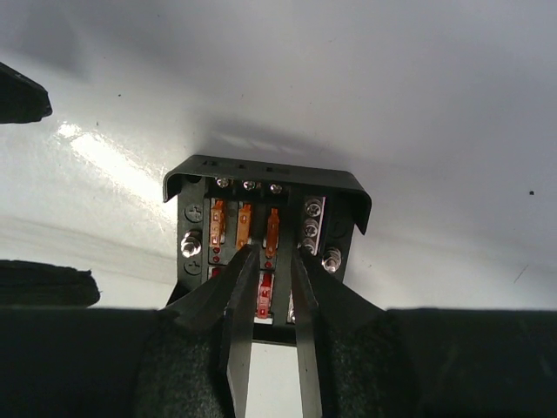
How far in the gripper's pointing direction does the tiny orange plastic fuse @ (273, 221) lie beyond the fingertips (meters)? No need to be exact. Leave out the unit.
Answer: 0.01
